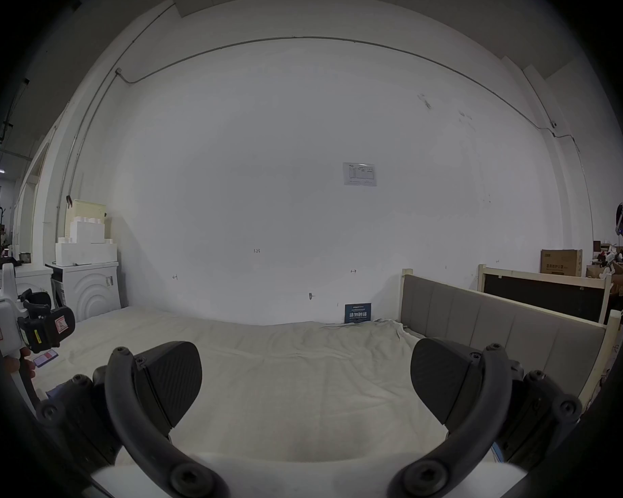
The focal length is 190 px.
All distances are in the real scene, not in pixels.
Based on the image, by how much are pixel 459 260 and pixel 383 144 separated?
3.449ft

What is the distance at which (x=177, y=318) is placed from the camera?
40.24 inches

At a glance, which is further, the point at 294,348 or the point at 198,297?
the point at 198,297

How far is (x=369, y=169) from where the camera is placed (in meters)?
1.195

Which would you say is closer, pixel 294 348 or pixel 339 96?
pixel 294 348

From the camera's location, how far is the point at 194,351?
80 millimetres

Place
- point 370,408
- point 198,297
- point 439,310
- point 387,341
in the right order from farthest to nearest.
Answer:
1. point 198,297
2. point 387,341
3. point 439,310
4. point 370,408

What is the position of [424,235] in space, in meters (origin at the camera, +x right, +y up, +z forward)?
(0.794, 0.094, 1.207)

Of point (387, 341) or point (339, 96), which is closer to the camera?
point (387, 341)

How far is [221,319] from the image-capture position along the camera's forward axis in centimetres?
115.8

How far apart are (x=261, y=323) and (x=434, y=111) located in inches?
88.22

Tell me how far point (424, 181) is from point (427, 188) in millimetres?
56

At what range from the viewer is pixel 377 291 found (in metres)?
1.198

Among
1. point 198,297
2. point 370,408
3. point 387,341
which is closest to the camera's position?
point 370,408

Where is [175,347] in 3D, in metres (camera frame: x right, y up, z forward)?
(-0.061, -0.044, 0.065)

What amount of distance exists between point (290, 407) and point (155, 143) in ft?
6.551

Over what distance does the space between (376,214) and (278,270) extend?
2.355 ft

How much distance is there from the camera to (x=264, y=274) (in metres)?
1.173

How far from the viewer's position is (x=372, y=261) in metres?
1.197

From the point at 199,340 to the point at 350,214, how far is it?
3.704 feet

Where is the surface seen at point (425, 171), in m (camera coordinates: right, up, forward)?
(0.858, 0.576, 1.207)

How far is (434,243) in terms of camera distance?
1209 millimetres

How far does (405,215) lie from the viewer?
120.3 cm
